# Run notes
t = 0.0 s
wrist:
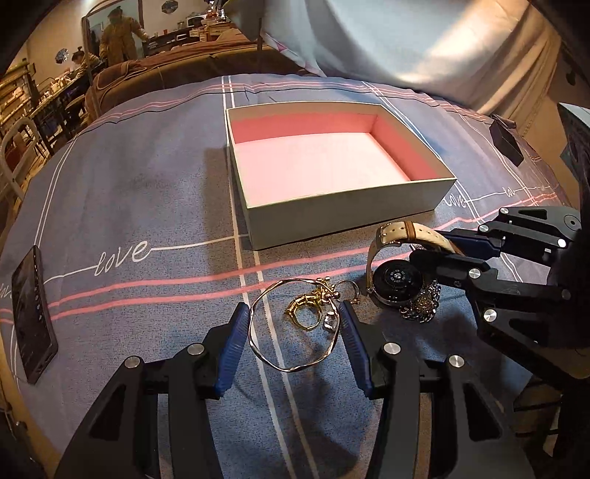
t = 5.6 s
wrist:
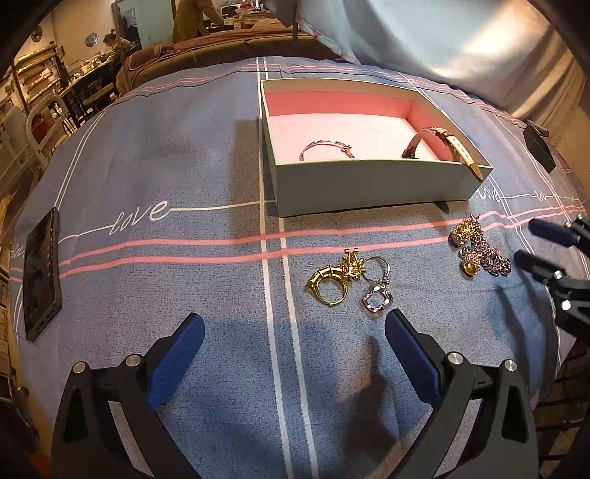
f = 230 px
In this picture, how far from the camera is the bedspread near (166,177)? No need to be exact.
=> 18 centimeters
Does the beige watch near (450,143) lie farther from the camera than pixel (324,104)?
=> nope
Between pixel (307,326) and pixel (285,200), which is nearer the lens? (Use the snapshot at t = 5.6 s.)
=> pixel (307,326)
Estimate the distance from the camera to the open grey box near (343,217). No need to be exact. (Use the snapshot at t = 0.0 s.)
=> 17 centimeters
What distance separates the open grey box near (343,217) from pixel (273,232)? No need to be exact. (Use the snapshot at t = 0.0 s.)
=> 6 centimeters
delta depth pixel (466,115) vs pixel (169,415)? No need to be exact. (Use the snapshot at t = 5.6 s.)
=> 21 centimeters
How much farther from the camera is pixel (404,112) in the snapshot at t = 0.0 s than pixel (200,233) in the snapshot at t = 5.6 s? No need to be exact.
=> 20 centimeters
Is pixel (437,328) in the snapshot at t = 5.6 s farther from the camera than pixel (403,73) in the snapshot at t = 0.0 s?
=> nope
